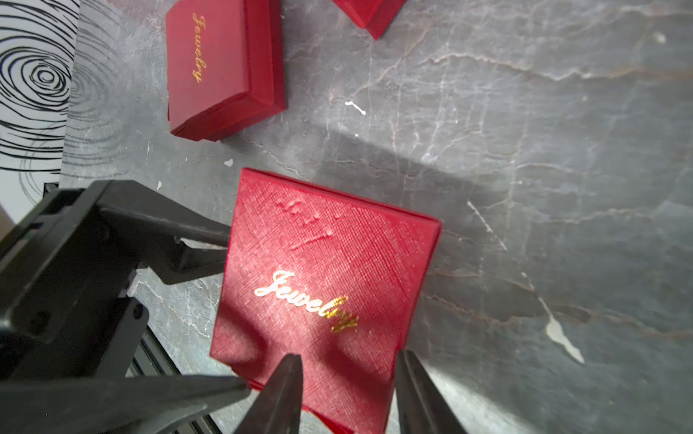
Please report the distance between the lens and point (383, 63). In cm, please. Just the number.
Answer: 13.7
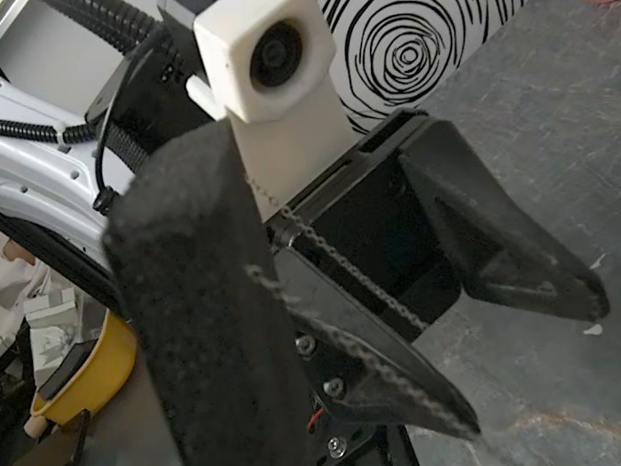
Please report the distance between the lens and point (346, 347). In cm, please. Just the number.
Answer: 17.7
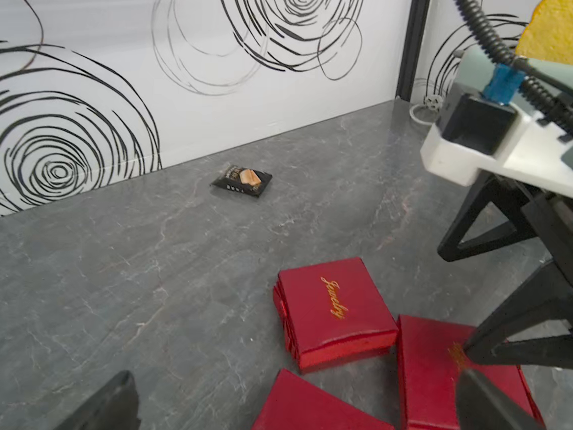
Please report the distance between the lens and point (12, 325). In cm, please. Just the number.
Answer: 33.4
